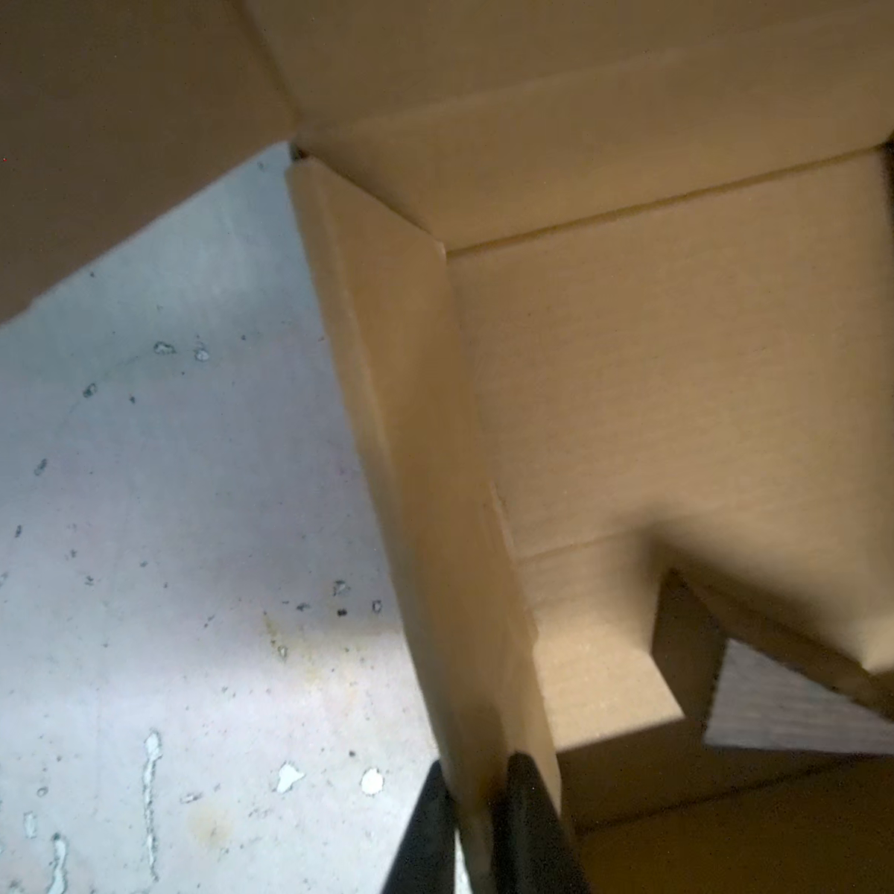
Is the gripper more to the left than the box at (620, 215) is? Yes
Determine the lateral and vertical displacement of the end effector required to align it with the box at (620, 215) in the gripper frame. Right 1.4 inches, up 3.5 inches
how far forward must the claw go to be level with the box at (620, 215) 2.9 inches
